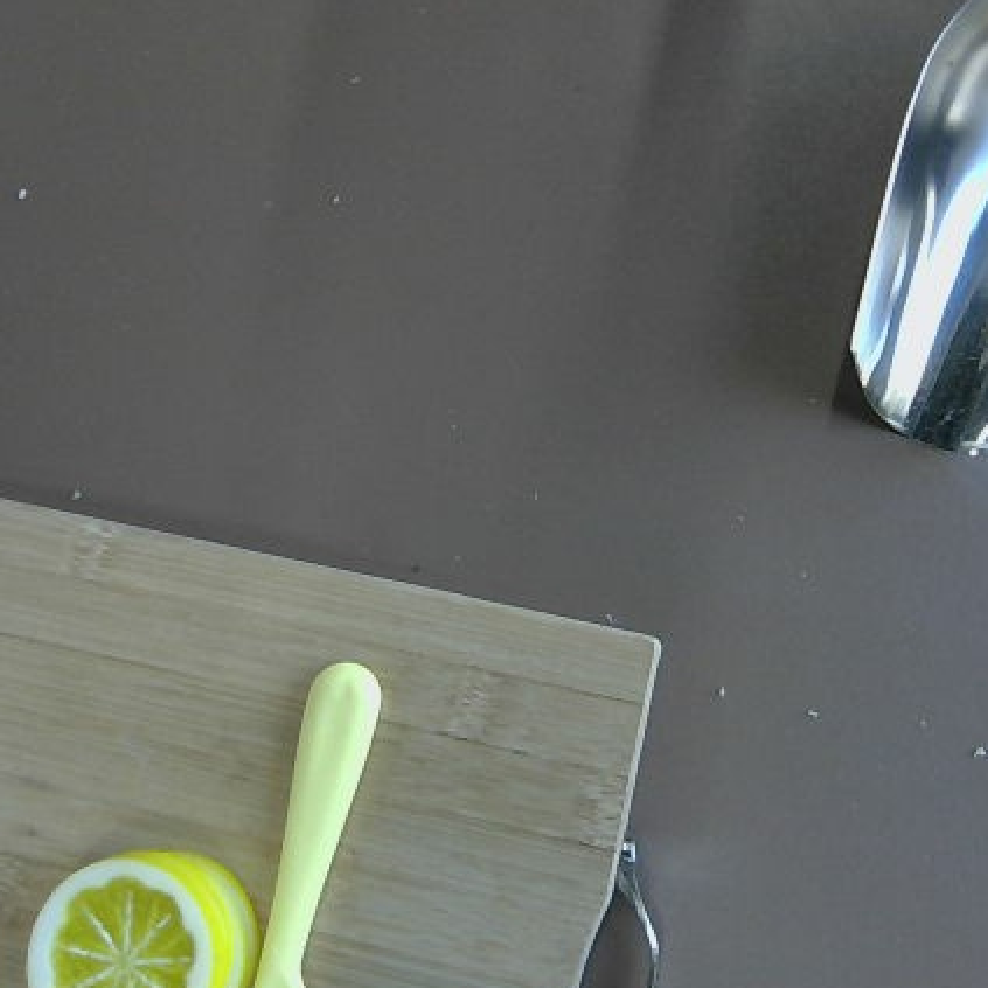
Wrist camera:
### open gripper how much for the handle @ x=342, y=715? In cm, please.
1.8 centimetres

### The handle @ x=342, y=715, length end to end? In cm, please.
9.2 centimetres

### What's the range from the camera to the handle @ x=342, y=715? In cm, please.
32.9 centimetres

